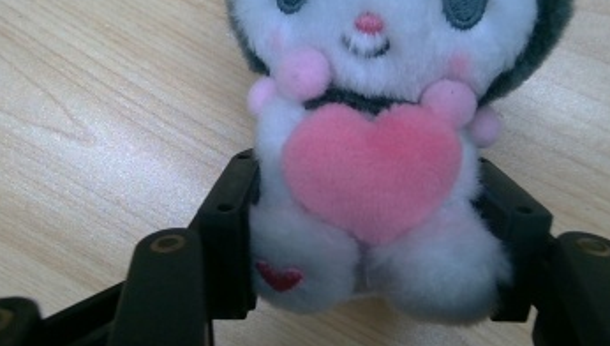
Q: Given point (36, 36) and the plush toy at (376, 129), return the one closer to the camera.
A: The plush toy at (376, 129)
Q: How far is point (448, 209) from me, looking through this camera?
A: 2.6 in
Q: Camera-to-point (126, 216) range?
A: 4.8 in
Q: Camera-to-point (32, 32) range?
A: 4.7 in
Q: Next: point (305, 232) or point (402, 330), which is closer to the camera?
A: Point (305, 232)
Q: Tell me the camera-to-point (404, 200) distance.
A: 2.5 in
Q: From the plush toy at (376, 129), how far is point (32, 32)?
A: 4.6 in
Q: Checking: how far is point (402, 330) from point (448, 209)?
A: 2.6 in
